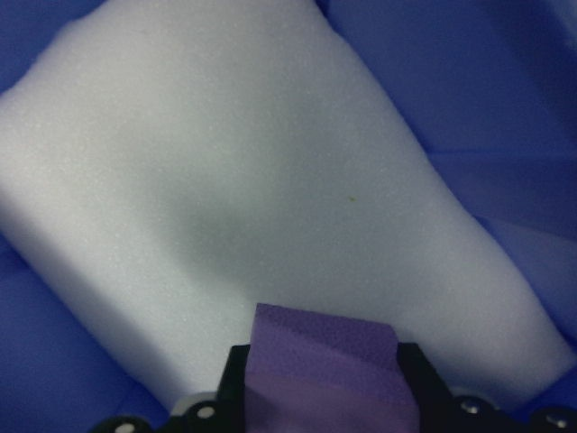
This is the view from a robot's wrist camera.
The point at (257, 406) is how far from the camera? Tell me briefly. Answer: Roughly 12.3 cm.
Can you tell how far the point at (219, 410) is from the camera? Tell me briefly. Answer: Maybe 11.0 cm.
The point at (228, 376) is how far from the camera? Tell me briefly. Answer: Close to 12.7 cm.
